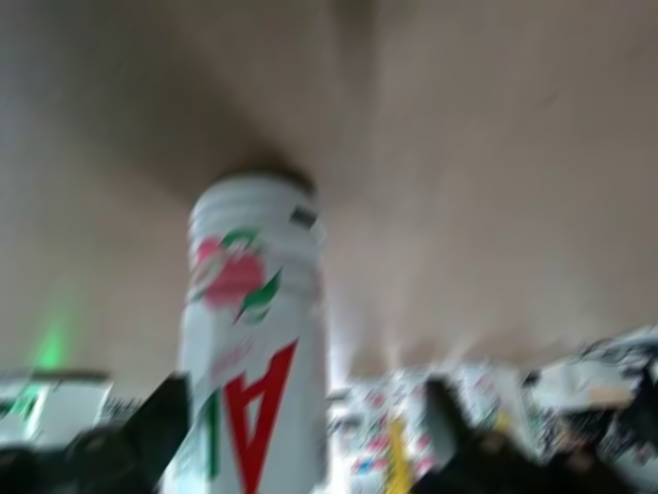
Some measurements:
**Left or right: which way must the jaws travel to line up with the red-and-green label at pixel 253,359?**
left

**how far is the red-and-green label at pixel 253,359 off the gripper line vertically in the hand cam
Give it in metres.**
0.011 meters up

